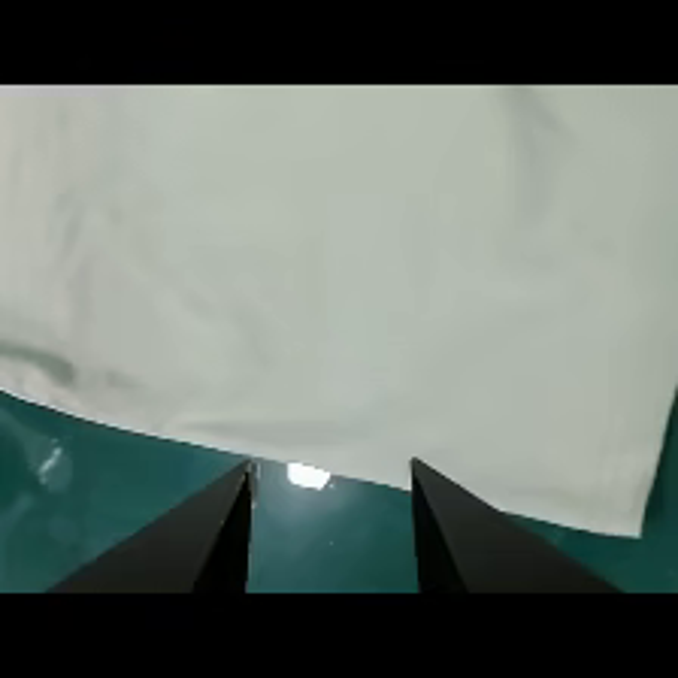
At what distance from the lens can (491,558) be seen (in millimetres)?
115

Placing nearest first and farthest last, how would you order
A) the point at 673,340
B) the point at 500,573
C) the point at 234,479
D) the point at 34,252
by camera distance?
the point at 500,573, the point at 234,479, the point at 673,340, the point at 34,252

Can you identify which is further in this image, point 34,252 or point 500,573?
point 34,252

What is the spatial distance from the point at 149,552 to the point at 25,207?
13.70 inches

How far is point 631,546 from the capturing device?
324 millimetres

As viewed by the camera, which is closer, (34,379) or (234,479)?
(234,479)

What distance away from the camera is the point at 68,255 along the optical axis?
0.40 m

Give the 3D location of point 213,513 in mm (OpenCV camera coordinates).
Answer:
(-16, 26, 134)

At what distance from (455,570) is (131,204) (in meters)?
0.32

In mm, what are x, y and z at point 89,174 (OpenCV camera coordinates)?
(-115, -114, 392)

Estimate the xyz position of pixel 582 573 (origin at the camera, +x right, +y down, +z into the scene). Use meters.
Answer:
(0.045, 0.031, 0.110)

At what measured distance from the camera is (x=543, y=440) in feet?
1.06

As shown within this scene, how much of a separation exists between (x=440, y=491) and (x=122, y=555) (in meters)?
0.07

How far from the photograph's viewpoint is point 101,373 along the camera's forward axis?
0.41 meters

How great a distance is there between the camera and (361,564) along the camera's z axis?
0.38m

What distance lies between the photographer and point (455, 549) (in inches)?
4.98

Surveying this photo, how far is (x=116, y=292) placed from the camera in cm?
39.4

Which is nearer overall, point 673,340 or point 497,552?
point 497,552

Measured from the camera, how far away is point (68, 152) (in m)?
0.40

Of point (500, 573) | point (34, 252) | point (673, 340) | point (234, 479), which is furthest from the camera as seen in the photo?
point (34, 252)

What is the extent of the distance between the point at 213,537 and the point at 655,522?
266 millimetres

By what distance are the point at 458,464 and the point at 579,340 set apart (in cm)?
8.1

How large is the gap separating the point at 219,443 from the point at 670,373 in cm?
22.6
